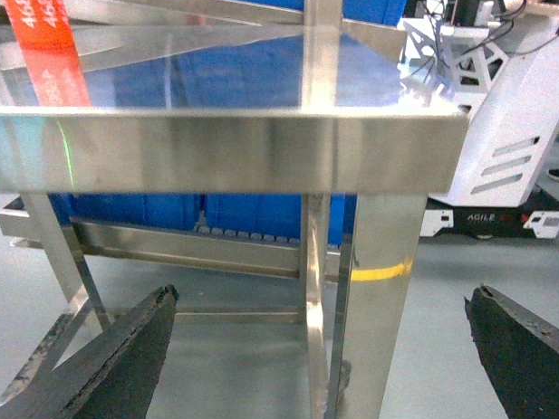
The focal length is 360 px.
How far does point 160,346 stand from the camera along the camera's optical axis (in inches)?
3.75

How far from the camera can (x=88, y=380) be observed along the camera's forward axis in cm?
6.8

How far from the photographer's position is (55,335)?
79.4cm

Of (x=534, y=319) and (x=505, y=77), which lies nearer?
(x=534, y=319)

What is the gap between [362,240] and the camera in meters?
0.209

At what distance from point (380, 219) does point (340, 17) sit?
1.819 feet

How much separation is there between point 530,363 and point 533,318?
1.0 centimetres

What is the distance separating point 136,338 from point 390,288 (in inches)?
6.94

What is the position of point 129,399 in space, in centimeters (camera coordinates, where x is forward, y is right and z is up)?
(8.1, -3.3, -4.2)

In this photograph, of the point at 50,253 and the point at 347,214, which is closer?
the point at 347,214

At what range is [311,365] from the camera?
0.746 meters

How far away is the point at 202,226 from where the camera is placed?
3.247 ft

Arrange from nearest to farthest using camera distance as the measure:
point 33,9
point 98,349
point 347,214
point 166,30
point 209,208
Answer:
point 98,349 → point 347,214 → point 33,9 → point 166,30 → point 209,208

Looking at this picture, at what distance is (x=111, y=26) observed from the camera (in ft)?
2.044

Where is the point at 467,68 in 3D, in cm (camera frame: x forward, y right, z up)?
(120.5, 62.6, 47.3)

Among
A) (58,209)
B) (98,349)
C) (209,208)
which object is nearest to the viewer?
(98,349)

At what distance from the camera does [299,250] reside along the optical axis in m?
0.946

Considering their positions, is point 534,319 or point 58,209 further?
point 58,209

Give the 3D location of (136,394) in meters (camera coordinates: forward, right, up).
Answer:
(0.084, -0.033, -0.043)

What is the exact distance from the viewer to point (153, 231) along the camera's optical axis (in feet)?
3.054

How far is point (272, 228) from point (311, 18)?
532mm

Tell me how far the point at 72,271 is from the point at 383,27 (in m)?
0.866

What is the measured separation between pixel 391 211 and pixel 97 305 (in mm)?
938
